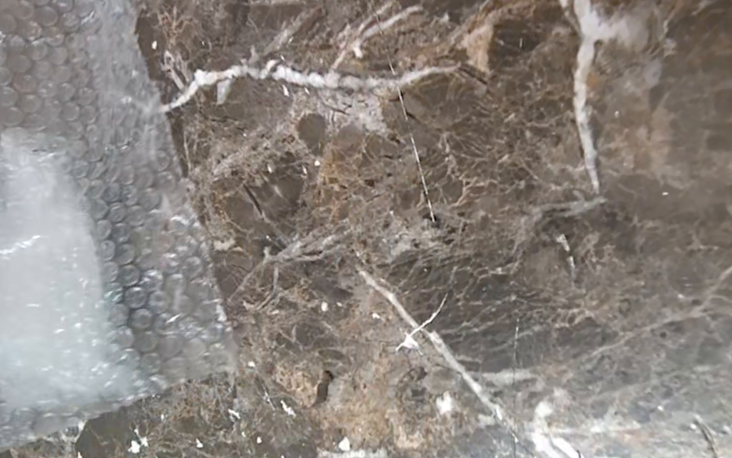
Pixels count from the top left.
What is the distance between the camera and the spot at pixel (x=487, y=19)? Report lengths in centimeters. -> 19
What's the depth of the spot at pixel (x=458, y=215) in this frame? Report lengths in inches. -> 8
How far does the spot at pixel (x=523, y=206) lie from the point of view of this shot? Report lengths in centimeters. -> 19
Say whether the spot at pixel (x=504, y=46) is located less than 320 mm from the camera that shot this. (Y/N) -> Y
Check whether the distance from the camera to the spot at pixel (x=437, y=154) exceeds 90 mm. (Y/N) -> Y
